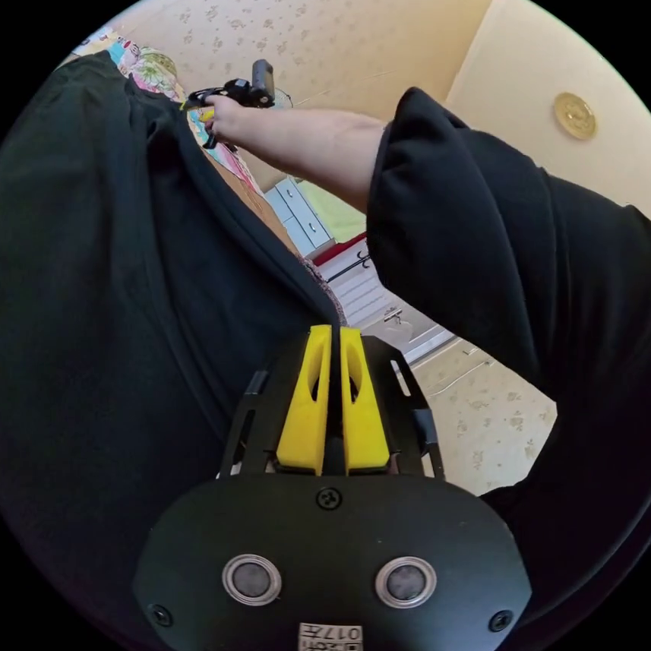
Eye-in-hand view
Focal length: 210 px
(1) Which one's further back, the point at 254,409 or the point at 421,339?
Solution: The point at 421,339 is the farther one.
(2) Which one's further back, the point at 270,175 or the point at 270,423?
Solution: The point at 270,175 is the farther one.
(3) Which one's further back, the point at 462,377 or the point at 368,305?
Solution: The point at 368,305 is the farther one.
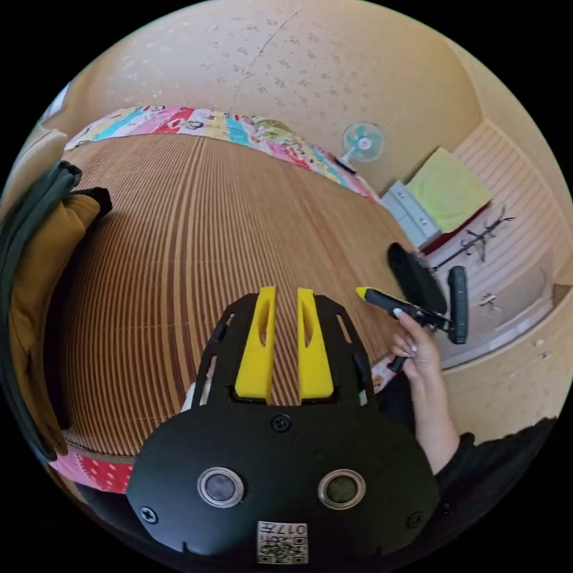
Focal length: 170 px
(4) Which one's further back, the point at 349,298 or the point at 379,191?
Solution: The point at 379,191 is the farther one.
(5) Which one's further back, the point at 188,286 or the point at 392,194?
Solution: The point at 392,194 is the farther one.
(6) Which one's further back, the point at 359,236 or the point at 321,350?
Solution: The point at 359,236 is the farther one.
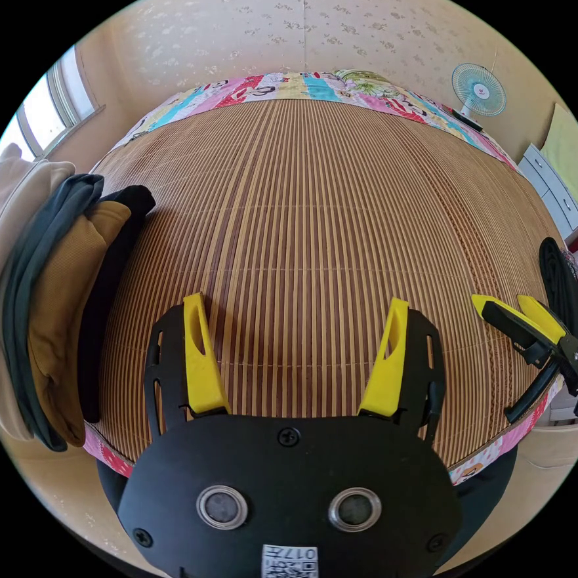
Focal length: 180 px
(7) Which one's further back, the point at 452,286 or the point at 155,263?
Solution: The point at 155,263 is the farther one.
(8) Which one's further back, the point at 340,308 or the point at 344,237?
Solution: The point at 344,237 is the farther one.
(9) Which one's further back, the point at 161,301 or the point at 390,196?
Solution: The point at 390,196 is the farther one.
